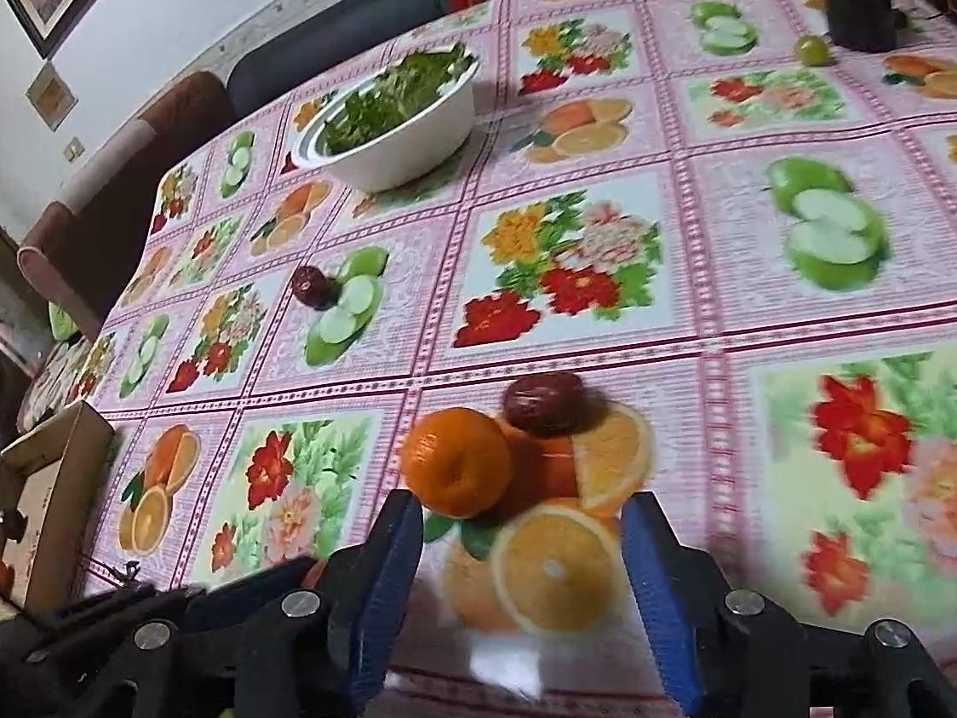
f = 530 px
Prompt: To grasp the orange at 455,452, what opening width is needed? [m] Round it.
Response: 0.03 m

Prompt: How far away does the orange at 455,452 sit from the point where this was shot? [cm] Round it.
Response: Approximately 16 cm.

